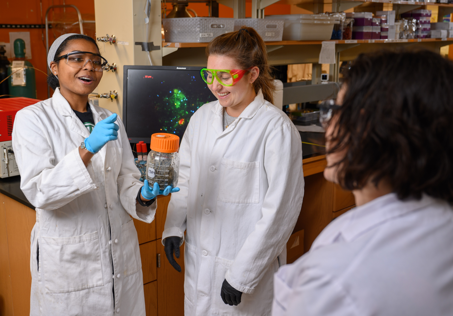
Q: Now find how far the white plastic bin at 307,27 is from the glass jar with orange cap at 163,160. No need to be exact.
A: roughly 1.7 m
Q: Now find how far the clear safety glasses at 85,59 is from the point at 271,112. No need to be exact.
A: roughly 0.7 m
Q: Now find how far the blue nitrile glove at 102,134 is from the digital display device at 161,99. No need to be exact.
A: roughly 0.9 m
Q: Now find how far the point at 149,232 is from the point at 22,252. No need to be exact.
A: roughly 0.5 m
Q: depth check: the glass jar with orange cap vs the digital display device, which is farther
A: the digital display device
